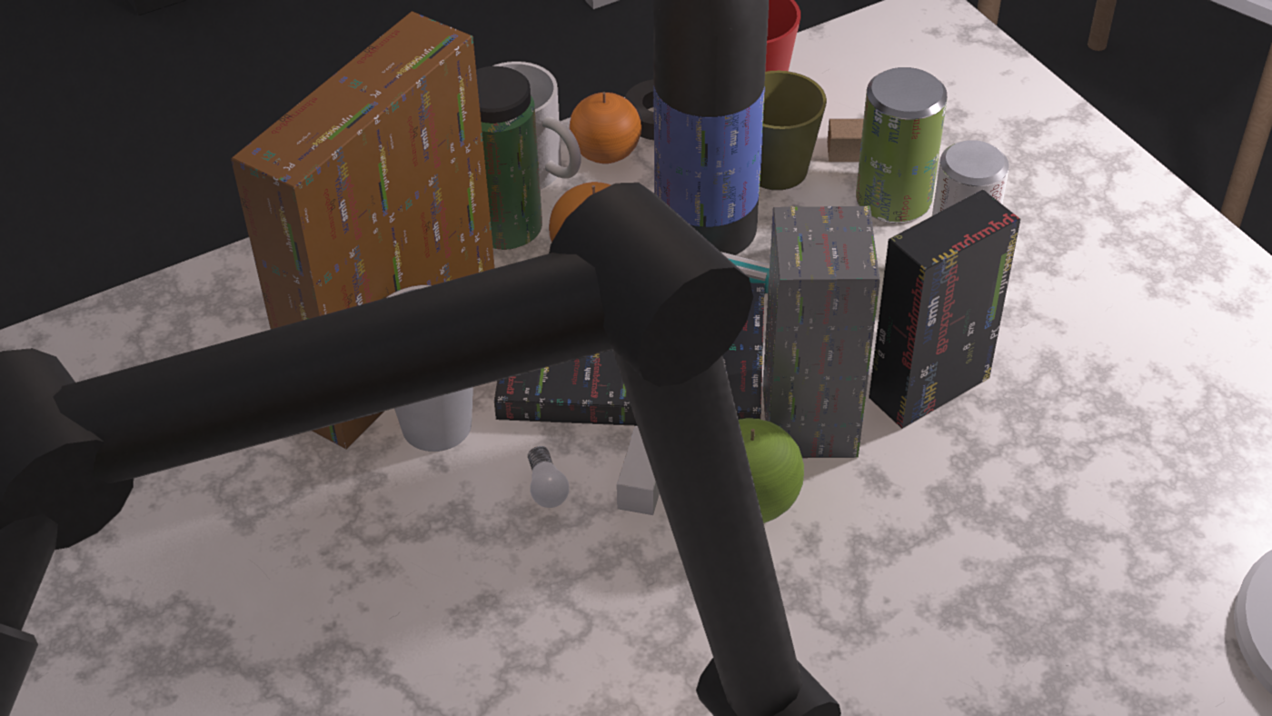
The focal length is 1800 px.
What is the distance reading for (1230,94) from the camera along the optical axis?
8.700 ft

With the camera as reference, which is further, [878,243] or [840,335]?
[878,243]

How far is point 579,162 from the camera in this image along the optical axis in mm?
1529

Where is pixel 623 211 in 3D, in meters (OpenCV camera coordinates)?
(-0.005, -0.058, 0.711)

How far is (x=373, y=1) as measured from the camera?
9.303ft

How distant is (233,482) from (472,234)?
263 mm

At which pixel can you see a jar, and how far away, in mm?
(510, 156), 1442 mm

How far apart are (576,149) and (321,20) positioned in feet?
4.60

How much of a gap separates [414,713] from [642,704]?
0.15m

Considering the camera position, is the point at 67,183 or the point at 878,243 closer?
the point at 878,243

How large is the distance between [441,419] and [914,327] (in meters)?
0.35

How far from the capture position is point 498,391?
54.43 inches

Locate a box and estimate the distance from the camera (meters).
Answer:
(371,183), 1.253 meters

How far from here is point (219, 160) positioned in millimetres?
2577

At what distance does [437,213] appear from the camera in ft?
4.42

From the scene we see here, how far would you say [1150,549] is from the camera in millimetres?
1300

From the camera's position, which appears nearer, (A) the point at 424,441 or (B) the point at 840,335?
(B) the point at 840,335

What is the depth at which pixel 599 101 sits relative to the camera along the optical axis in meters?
1.56

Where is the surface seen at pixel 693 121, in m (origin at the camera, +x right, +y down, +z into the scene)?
(0.045, -0.185, 1.402)
